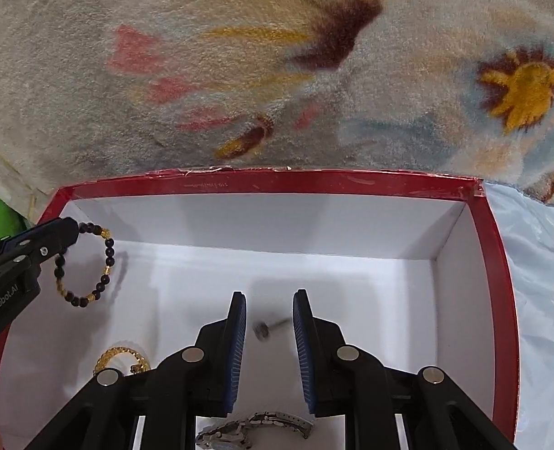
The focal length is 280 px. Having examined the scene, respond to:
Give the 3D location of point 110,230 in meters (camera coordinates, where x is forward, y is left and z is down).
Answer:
(0.249, 0.167, 0.004)

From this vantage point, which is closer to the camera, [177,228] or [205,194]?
[205,194]

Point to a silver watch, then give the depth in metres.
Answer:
(231,439), 0.142 metres

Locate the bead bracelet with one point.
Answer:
[88, 265]

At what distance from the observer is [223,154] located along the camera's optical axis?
0.675 ft

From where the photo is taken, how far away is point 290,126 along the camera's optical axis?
178mm

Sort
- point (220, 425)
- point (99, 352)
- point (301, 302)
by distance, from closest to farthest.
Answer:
point (301, 302) < point (220, 425) < point (99, 352)

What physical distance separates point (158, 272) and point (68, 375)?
14.5cm

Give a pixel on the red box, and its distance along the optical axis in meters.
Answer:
[268,180], 0.160 meters

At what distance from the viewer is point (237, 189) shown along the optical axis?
6.66 inches

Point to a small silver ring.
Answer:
(261, 330)

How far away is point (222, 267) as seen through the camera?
225mm

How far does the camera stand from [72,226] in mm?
150

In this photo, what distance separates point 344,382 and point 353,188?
10.7 cm

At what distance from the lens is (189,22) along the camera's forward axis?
0.114m

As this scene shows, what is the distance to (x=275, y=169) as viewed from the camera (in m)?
0.155

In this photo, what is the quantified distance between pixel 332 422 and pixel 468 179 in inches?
6.48

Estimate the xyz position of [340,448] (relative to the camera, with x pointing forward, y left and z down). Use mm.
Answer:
(133, -41, 140)

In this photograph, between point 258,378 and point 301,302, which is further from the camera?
point 258,378

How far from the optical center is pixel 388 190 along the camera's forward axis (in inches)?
5.75

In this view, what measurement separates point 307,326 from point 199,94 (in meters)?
0.147
